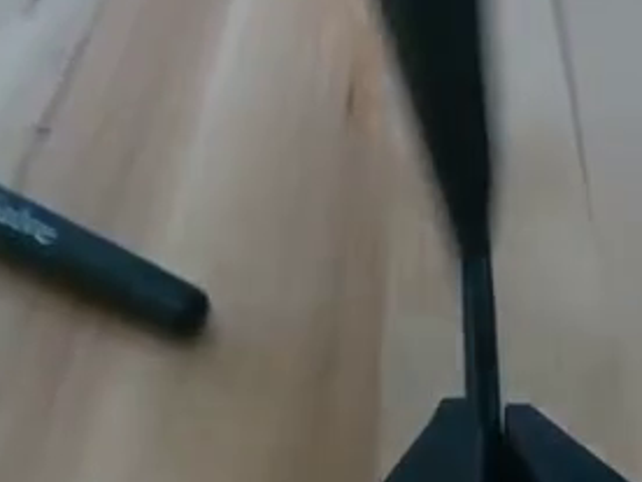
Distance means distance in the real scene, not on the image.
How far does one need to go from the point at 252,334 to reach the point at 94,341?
27 mm

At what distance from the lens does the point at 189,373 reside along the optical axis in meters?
0.13

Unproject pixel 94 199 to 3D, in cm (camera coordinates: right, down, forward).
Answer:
(-4.5, -0.8, 16.1)

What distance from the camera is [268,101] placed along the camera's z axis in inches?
7.21

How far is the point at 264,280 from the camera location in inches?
5.75

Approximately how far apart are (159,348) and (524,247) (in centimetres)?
7.3

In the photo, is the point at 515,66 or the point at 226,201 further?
the point at 515,66

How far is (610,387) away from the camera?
0.13 meters

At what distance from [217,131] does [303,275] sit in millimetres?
46

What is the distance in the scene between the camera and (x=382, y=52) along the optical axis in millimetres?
197

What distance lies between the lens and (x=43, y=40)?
0.652 ft

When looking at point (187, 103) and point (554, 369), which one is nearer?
point (554, 369)

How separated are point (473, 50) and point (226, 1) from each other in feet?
0.46

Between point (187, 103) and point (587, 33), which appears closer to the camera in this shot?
point (187, 103)

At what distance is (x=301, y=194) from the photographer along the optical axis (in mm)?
162

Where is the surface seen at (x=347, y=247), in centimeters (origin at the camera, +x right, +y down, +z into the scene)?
(0.6, 0.2, 15.1)

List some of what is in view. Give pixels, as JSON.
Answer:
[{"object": "thin black makeup brush", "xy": [478, 329]}]

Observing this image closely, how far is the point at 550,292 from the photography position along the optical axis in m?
0.14
